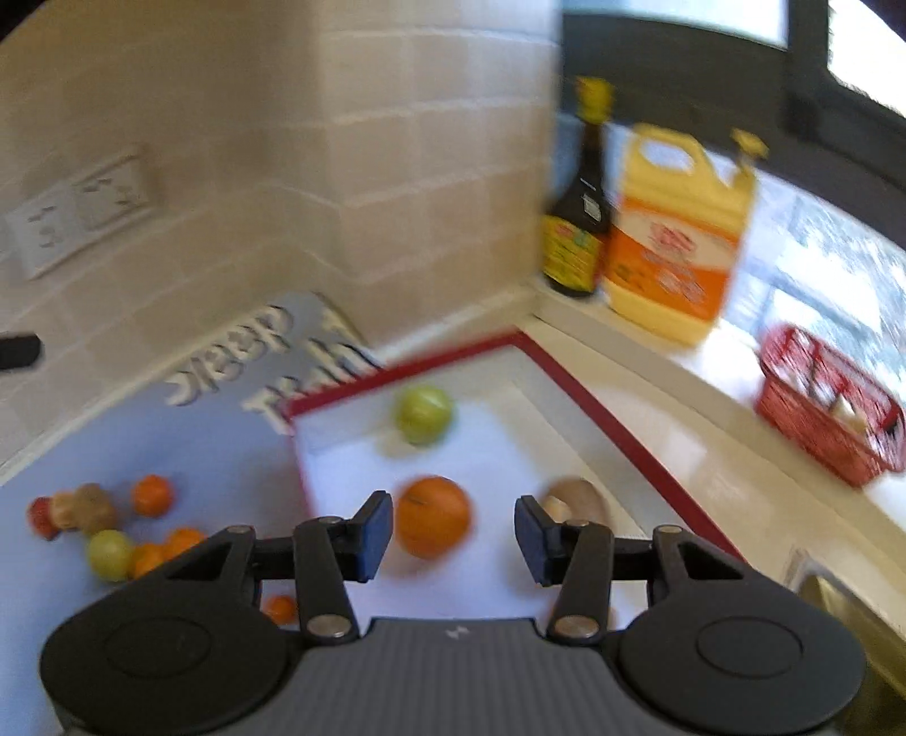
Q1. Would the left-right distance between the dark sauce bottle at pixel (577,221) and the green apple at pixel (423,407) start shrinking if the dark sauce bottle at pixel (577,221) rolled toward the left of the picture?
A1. Yes

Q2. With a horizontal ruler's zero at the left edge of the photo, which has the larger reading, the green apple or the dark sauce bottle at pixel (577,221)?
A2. The dark sauce bottle

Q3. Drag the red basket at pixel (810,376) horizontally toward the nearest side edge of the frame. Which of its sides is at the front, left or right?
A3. Right

